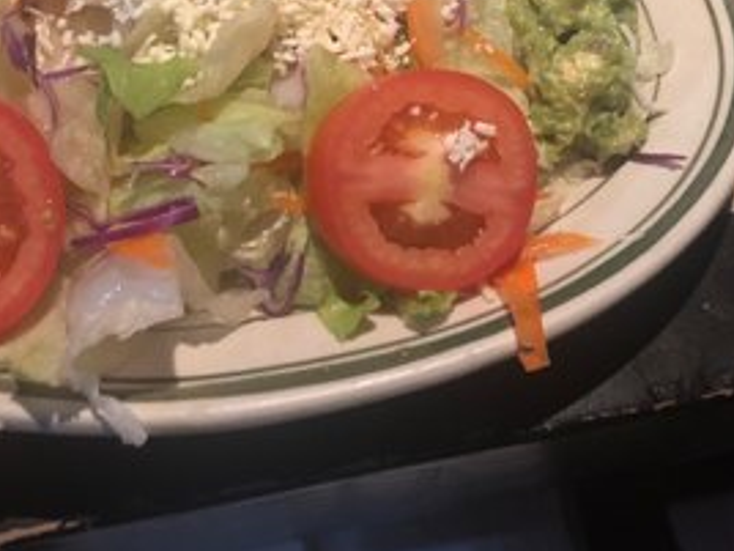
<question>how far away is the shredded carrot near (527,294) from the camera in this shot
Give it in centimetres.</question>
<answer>47.2 cm</answer>
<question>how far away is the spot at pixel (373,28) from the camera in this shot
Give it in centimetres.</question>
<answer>50.0 cm</answer>
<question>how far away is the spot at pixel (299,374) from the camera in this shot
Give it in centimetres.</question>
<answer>45.9 cm</answer>
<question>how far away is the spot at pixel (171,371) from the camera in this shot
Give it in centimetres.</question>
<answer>45.8 cm</answer>
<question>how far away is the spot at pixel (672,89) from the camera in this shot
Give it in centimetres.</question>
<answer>52.5 cm</answer>
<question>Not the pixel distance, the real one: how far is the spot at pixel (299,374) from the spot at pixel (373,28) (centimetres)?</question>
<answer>9.2 cm</answer>
